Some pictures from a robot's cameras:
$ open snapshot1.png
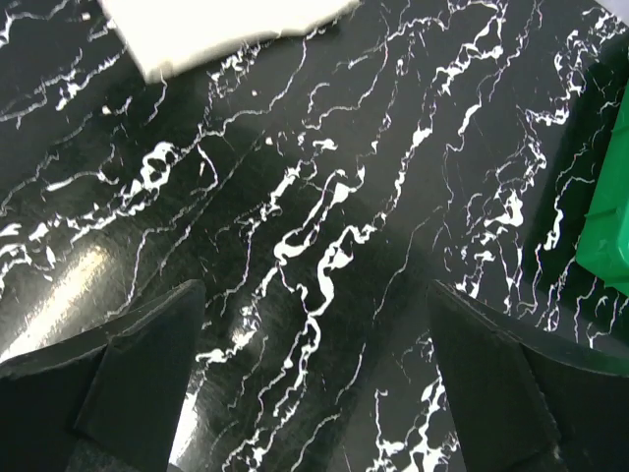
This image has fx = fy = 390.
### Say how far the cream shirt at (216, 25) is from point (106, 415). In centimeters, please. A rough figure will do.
around 34cm

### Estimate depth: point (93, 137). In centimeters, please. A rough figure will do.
around 31cm

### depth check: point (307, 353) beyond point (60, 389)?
yes

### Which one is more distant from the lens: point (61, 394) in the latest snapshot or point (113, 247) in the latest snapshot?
point (113, 247) in the latest snapshot

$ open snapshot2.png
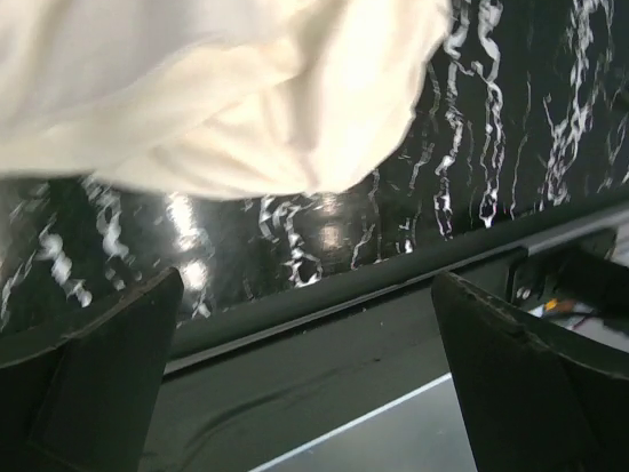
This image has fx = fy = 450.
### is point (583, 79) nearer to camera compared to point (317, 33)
no

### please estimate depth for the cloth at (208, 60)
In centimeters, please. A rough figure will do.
around 24cm

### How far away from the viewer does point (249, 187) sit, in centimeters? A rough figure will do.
around 29cm

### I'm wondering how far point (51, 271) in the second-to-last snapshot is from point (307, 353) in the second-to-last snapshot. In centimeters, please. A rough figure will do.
around 20cm

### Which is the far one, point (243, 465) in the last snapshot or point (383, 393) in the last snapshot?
point (383, 393) in the last snapshot

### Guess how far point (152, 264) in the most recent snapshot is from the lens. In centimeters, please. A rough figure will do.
around 30cm

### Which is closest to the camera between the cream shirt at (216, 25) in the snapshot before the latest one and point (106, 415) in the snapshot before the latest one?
point (106, 415) in the snapshot before the latest one

